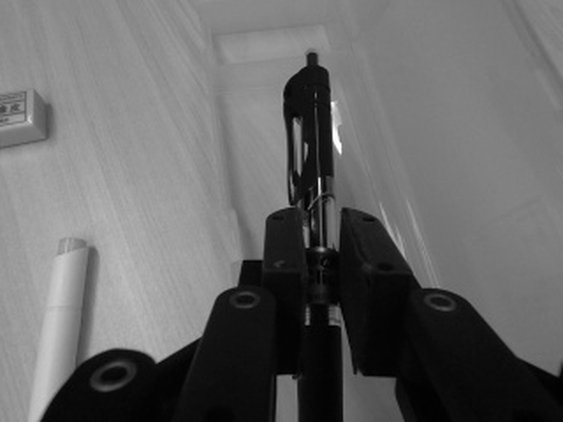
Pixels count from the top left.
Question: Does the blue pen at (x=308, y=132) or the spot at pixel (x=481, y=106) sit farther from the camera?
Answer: spot at pixel (x=481, y=106)

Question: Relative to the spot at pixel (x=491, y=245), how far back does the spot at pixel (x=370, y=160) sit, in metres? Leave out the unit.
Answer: 0.064

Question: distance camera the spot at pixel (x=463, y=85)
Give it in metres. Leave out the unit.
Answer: 0.128

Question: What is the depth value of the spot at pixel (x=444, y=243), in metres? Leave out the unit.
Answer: 0.153

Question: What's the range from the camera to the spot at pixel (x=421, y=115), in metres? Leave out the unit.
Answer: 0.157

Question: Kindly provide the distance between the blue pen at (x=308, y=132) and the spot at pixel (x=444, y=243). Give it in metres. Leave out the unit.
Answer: 0.086

